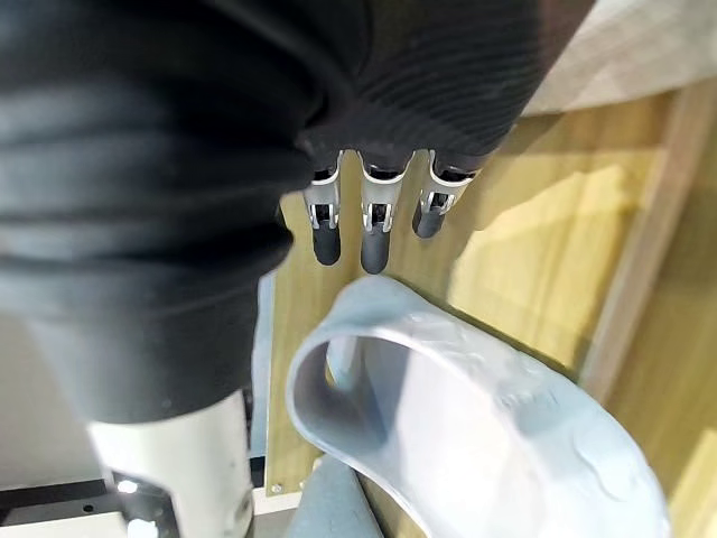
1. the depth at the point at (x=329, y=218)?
Roughly 14.8 centimetres
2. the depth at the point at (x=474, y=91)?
Roughly 6.7 centimetres
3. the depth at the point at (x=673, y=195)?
Roughly 8.2 centimetres
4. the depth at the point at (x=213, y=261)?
Roughly 4.6 centimetres
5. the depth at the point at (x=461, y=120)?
Roughly 7.5 centimetres
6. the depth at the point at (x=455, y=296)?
Roughly 15.7 centimetres
